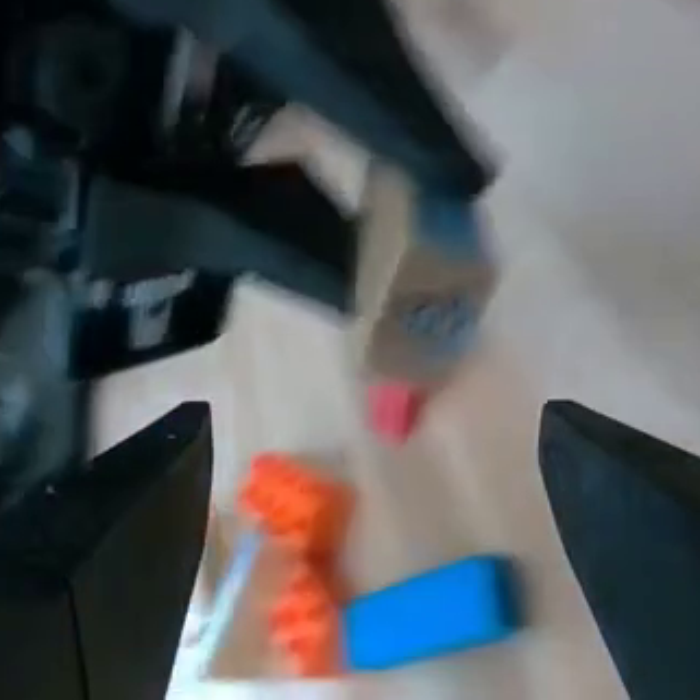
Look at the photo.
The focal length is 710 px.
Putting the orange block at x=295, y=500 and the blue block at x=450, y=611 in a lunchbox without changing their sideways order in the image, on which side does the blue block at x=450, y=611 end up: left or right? right
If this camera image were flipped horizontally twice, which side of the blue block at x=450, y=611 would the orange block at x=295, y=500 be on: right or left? left
